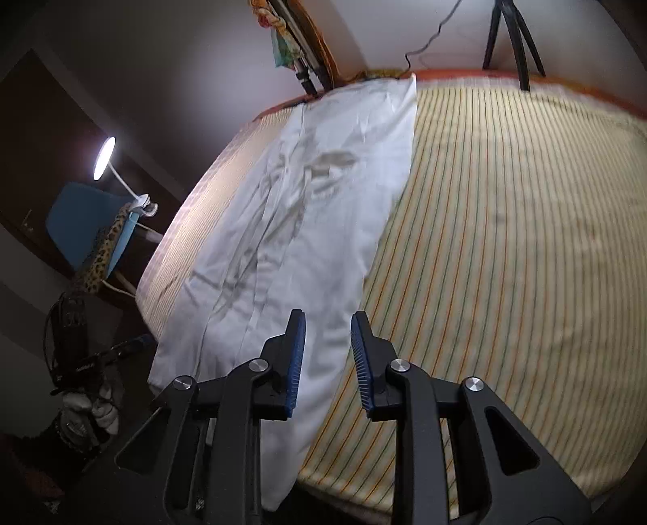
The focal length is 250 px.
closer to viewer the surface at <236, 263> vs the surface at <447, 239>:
the surface at <447, 239>
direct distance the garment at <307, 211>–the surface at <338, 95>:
30.4 cm
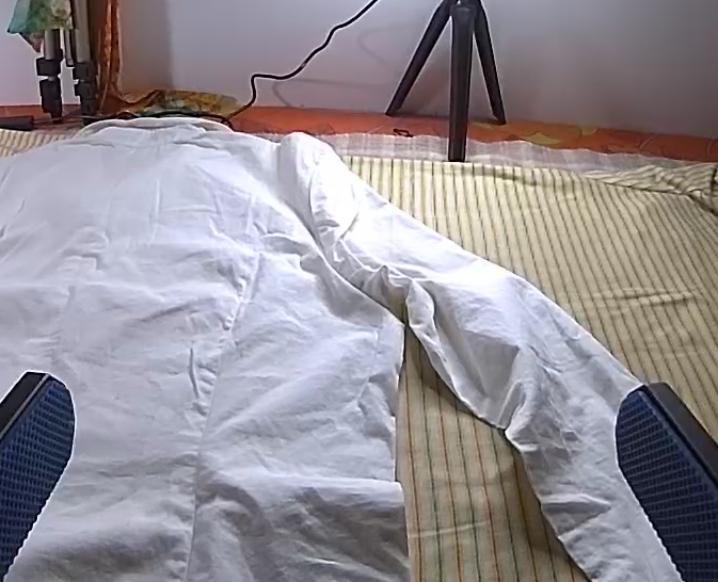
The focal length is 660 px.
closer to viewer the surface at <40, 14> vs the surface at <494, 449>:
the surface at <494, 449>
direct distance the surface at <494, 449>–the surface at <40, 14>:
58.7 cm
